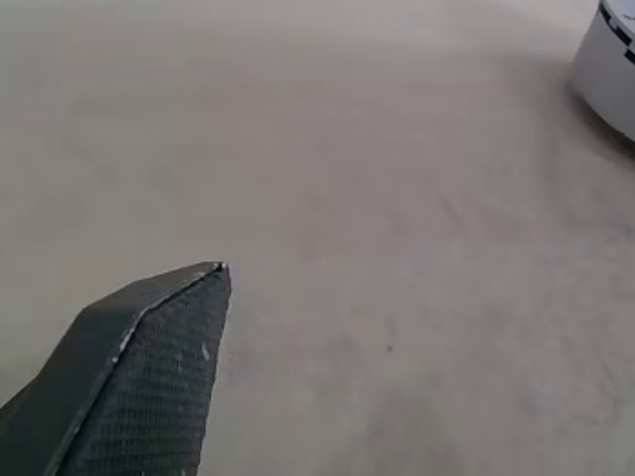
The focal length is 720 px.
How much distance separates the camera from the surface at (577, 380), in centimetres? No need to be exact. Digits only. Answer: 15
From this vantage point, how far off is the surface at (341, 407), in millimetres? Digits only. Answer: 128
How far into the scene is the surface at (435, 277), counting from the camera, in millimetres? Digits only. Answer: 160
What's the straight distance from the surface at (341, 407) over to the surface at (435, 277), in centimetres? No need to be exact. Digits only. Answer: 4
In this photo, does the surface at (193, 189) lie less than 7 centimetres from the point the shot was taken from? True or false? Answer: false
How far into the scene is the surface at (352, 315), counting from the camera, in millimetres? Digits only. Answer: 145
